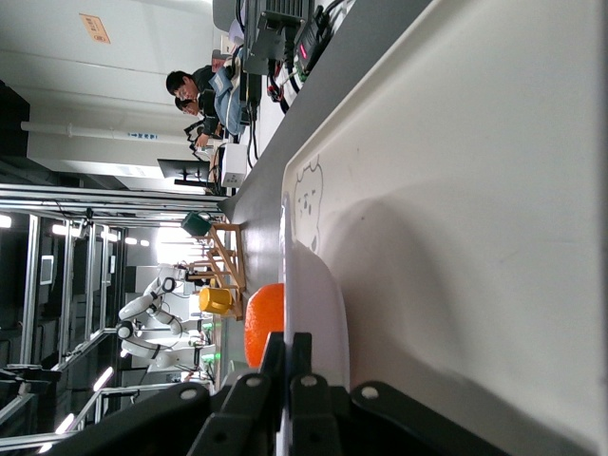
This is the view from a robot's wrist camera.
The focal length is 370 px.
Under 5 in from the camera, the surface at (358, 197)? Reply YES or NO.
NO
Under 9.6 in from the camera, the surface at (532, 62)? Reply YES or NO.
YES
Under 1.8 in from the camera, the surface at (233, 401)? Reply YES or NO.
NO
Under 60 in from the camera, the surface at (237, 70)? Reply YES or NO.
YES
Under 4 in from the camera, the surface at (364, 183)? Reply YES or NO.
NO
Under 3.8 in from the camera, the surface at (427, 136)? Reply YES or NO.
NO
